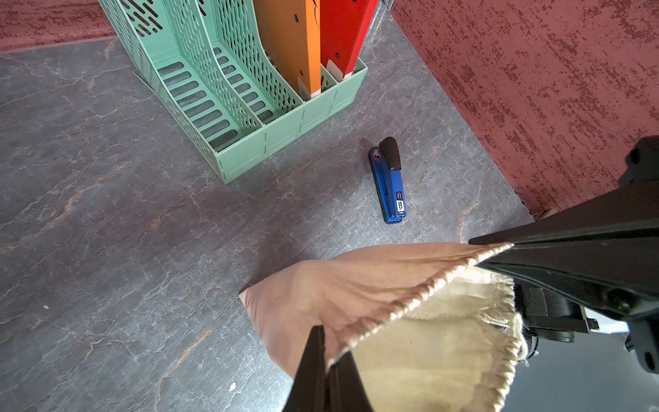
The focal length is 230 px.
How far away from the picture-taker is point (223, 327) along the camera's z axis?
1.091 feet

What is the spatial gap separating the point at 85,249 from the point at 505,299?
0.478 m

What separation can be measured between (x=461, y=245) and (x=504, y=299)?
51 millimetres

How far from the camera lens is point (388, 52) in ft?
2.025

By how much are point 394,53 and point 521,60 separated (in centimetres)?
28.7

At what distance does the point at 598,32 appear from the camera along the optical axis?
422mm

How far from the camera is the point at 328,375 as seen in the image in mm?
70

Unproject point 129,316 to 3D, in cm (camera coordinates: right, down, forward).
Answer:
(-26.4, 13.9, 30.9)

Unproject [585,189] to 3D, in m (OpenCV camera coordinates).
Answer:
(0.583, -0.032, 0.521)

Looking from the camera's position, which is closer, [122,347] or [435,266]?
[435,266]

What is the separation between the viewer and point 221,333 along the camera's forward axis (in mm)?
329

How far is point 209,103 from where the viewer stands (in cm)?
43.2

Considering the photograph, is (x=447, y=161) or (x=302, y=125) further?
(x=447, y=161)

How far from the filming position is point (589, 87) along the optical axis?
1.499ft

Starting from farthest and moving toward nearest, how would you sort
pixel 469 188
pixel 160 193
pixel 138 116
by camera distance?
pixel 469 188, pixel 138 116, pixel 160 193

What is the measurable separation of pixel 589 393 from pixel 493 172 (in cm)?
44.9

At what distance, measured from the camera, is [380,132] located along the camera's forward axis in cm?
52.4
